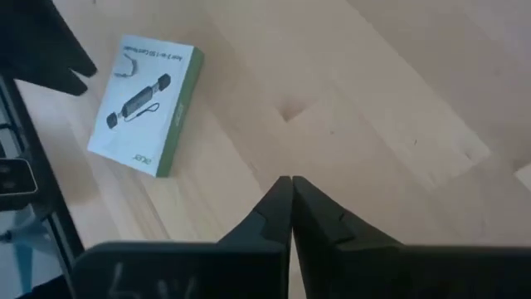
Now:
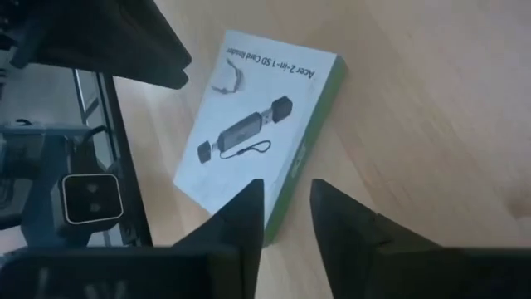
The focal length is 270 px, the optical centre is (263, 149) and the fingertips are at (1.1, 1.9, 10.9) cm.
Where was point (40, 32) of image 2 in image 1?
out of view
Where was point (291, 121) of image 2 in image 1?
[171, 88]
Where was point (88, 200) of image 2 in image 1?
[2, 179]
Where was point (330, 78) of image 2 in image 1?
[192, 60]
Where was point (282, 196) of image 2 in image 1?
[170, 138]
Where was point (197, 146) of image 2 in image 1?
[106, 117]
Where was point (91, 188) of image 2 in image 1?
[3, 170]
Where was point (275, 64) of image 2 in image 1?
[158, 54]
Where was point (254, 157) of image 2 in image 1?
[148, 115]
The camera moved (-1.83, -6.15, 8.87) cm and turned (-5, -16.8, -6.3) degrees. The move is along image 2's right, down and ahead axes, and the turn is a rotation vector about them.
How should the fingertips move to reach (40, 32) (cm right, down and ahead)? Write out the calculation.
Same point in image 1: out of view, so can't triangulate
Estimated depth ≈ 11.5 cm
Right of the camera = (x - centre x) * depth / focal length = (40 - 263) * 11.5 / 270 = -9.5 cm
Down from the camera = (y - centre y) * depth / focal length = (32 - 149) * 11.5 / 270 = -5.0 cm
From the fingertips = (right, down, depth) - fingertips = (-9.5, -5.0, 11.5) - (1.1, 1.9, 10.9) = (-10.6, -6.9, 0.6) cm
Between the fingers? no
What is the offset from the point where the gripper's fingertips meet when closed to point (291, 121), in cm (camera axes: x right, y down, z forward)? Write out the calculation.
Same point in image 1: (171, 88)
Lens distortion: small
Corrected for the turn = (171, 88) rotated by (5, 16.8, 6.3) degrees = (260, 61)
Parallax in y = 61 - 121 = -60 px
Pixels from centre = 61 - 149 = -88 px
Depth = (focal length * move down - pixels from centre * move ahead) / parallax = (270 * (-6.15) - (-88) * 8.87) / (-60) = (-1660.5 - (-780.56)) / (-60) = -879.94 / (-60) = 14.7 cm
Right of the camera = (x - centre x) * depth / focal length = (291 - 263) * 14.7 / 270 = 1.5 cm
Down from the camera = (y - centre y) * depth / focal length = (121 - 149) * 14.7 / 270 = -1.5 cm
From the fingertips = (right, down, depth) - fingertips = (1.5, -1.5, 14.7) - (1.1, 1.9, 10.9) = (0.4, -3.4, 3.8) cm
Between the fingers? no
